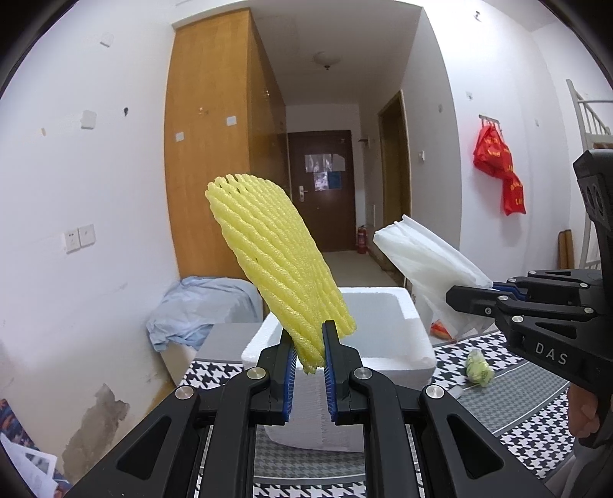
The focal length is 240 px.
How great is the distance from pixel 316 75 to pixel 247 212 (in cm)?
315.4

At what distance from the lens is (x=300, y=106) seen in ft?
10.733

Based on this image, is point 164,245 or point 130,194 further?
point 164,245

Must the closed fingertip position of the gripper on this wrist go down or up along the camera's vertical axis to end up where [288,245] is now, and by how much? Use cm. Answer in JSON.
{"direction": "up", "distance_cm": 4.5}

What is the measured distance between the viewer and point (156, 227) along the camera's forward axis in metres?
1.191

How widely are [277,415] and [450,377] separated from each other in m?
0.392

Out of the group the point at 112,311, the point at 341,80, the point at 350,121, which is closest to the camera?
the point at 112,311

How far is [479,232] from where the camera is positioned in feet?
4.024

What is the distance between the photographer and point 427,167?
1.547m

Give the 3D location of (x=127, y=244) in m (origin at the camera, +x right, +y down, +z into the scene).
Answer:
(-0.918, -0.108, 0.938)

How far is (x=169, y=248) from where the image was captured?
134.1 centimetres

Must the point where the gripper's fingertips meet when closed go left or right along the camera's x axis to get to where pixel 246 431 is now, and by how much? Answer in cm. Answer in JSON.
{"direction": "left", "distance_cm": 1.7}

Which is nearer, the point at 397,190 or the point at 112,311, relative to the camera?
the point at 112,311

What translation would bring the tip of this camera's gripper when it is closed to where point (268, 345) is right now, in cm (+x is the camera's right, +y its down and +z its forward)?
(-4.0, 4.5, 9.5)

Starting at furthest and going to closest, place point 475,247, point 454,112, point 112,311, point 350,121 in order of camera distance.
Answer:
1. point 350,121
2. point 475,247
3. point 454,112
4. point 112,311

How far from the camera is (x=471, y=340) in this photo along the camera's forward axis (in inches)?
15.83

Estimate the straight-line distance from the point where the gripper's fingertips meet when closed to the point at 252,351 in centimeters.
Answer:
10.6

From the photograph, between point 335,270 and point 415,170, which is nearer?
point 415,170

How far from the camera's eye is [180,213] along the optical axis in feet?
4.369

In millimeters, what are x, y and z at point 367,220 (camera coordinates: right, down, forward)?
(954, -741, 3704)

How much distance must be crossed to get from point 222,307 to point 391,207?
2.313 metres

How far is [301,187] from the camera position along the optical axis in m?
3.705

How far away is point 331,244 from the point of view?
3.985 metres

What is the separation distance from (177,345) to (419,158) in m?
2.125

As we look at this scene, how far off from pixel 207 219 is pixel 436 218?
5.197 feet

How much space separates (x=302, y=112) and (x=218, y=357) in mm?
3963

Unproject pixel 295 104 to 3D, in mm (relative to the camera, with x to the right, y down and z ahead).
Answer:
(-206, -2677, 3227)
